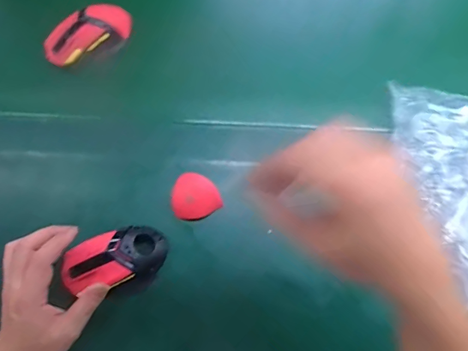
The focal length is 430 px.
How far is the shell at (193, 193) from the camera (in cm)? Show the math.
Opposite edges: (170, 199), (222, 200)
Actual size ~ 6.4 cm
Size in the image = sqrt((222 - 170)**2 + (200 - 199)**2) = 52 px
Depth = focal length * actual size / size in the image = 430 * 6.4 / 52 = 52.9 cm
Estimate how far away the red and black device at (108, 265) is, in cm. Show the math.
Opposite edges: (60, 277), (169, 248)
Actual size ~ 13.1 cm
Size in the image = sqrt((169 - 60)**2 + (277 - 248)**2) = 113 px
Depth = focal length * actual size / size in the image = 430 * 13.1 / 113 = 49.8 cm
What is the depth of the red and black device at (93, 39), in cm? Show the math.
Opposite edges: (43, 44), (132, 22)
Actual size ~ 12.7 cm
Size in the image = sqrt((132 - 43)**2 + (44 - 22)**2) = 92 px
Depth = focal length * actual size / size in the image = 430 * 12.7 / 92 = 59.4 cm
